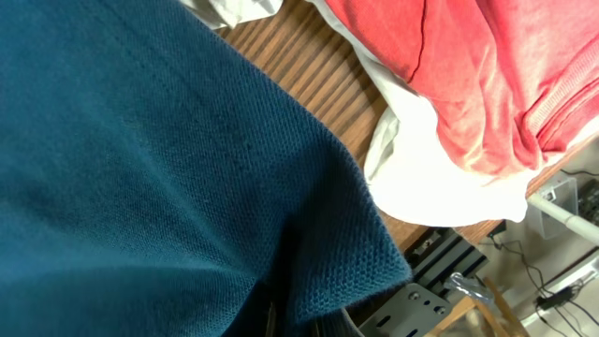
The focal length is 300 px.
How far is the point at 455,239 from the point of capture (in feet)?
0.81

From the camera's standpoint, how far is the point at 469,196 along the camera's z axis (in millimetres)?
236

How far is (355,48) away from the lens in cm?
17.1

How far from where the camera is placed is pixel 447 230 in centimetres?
24.6

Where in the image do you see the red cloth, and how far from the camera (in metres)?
[469,76], 0.174 metres

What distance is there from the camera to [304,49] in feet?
0.57

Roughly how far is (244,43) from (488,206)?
0.718 feet

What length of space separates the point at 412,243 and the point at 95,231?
0.23 m

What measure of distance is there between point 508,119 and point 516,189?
64mm

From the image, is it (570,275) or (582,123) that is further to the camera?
(570,275)

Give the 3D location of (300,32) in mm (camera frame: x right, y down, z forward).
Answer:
(2, -76, 170)

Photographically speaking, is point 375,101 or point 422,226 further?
point 422,226

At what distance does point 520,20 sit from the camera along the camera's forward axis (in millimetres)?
182

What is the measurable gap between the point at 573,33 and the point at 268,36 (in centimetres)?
20.2

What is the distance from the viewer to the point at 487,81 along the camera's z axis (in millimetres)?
199

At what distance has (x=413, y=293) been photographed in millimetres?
246

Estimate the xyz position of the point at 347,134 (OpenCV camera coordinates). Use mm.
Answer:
(34, -22, 203)

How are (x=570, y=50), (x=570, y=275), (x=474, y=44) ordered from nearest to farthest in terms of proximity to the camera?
(x=474, y=44) → (x=570, y=50) → (x=570, y=275)
